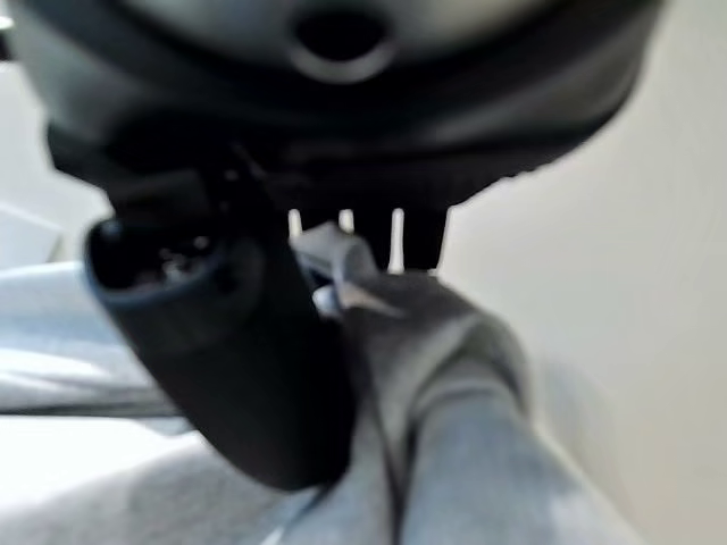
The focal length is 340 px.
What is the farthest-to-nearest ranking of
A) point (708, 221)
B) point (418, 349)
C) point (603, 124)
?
point (708, 221)
point (418, 349)
point (603, 124)

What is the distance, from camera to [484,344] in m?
0.098

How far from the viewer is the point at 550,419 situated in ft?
1.109

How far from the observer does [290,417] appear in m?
0.082

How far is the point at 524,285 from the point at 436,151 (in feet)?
1.196

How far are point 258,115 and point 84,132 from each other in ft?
0.098

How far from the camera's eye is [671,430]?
0.898 feet

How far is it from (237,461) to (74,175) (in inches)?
2.85

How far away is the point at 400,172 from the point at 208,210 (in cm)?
3.8

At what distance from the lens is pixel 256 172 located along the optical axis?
64 mm

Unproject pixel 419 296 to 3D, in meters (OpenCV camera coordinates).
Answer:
(0.018, 0.004, 0.107)

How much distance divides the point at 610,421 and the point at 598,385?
0.032 metres

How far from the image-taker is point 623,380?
1.006 feet

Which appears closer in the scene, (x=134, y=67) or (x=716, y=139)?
(x=134, y=67)

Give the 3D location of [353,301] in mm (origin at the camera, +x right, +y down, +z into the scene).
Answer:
(-3, 6, 110)

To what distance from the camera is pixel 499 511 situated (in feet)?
0.226

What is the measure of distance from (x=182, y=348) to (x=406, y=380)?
53mm

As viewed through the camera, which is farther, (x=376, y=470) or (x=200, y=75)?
(x=376, y=470)

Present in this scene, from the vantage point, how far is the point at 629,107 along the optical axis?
347 mm

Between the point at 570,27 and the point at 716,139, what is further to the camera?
the point at 716,139

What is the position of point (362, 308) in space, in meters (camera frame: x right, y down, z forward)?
(0.000, 0.007, 0.106)

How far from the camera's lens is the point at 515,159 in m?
0.068

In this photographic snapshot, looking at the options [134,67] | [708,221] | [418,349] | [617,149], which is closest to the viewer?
[134,67]
